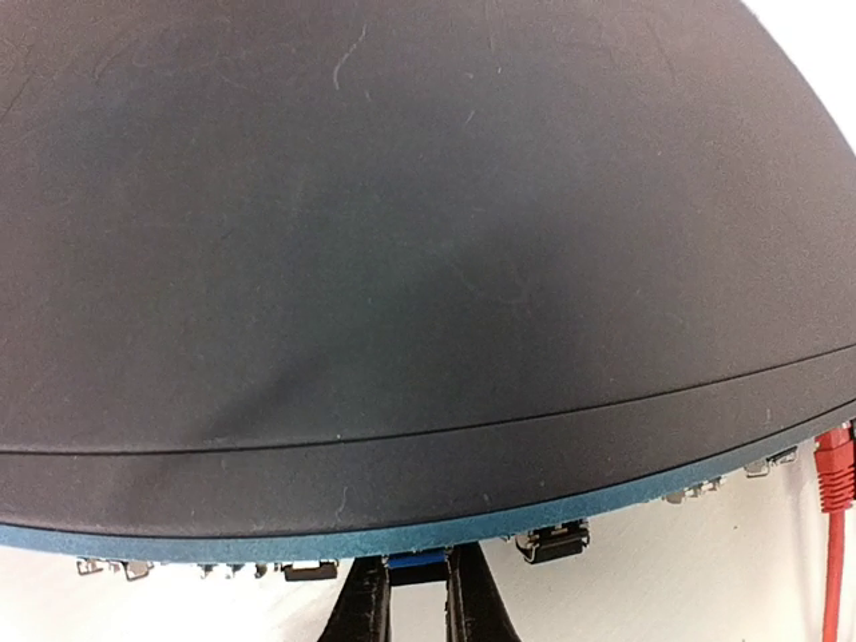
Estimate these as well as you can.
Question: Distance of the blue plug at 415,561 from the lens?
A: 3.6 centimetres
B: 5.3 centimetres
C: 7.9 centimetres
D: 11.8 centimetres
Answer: C

